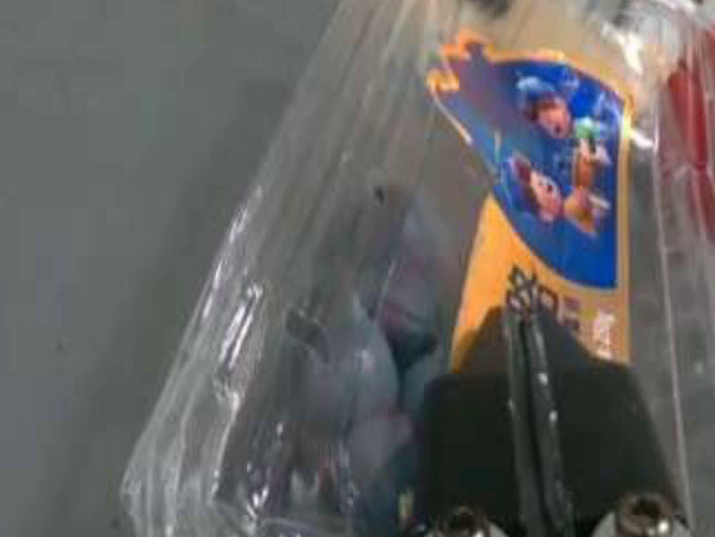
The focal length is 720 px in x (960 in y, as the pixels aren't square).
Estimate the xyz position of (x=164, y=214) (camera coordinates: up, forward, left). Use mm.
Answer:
(10, 177, 45)

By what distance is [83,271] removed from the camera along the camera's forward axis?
15.2 centimetres

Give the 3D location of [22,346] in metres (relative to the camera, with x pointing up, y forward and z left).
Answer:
(-0.010, 0.133, 0.058)

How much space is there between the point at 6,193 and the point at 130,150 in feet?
0.115

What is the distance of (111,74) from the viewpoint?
21.6 centimetres

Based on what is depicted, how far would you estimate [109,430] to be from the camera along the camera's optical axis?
0.419ft

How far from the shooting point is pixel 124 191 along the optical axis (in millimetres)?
177

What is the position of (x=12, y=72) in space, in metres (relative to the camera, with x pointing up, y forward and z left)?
(0.037, 0.197, 0.087)

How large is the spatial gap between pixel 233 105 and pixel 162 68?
0.074 feet

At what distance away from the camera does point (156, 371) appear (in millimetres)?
146

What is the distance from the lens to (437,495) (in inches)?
4.24

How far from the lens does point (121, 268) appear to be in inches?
6.20

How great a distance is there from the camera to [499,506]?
0.103 metres

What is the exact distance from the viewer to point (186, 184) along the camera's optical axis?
0.189 m
